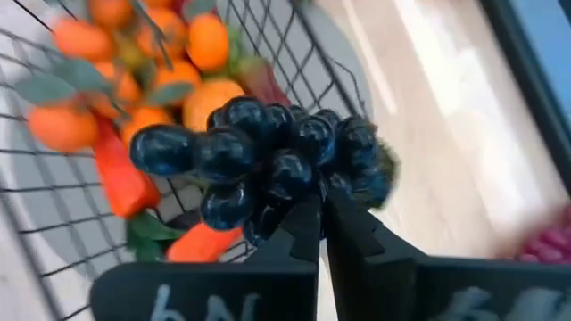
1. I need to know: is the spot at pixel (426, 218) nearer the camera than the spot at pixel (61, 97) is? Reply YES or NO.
NO.
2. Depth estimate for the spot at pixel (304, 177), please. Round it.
Around 10 cm.
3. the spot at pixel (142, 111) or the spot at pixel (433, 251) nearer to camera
The nearer one is the spot at pixel (142, 111).
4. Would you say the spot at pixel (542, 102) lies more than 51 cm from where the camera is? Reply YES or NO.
NO.
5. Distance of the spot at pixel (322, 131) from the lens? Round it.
About 11 cm.
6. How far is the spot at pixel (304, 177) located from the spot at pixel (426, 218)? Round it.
Roughly 27 cm.
